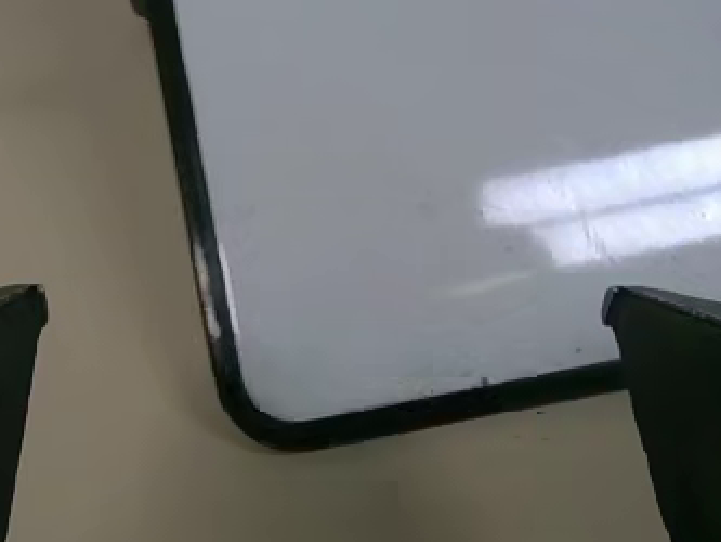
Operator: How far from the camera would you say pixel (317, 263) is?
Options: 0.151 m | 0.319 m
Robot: 0.151 m
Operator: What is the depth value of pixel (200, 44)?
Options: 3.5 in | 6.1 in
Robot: 6.1 in
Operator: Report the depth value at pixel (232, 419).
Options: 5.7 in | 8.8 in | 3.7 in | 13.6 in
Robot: 5.7 in
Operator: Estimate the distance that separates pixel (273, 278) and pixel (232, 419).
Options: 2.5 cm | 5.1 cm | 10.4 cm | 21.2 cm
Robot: 2.5 cm
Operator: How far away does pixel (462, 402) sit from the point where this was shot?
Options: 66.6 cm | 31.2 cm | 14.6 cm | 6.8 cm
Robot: 14.6 cm
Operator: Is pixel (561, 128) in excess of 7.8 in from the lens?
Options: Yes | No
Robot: No
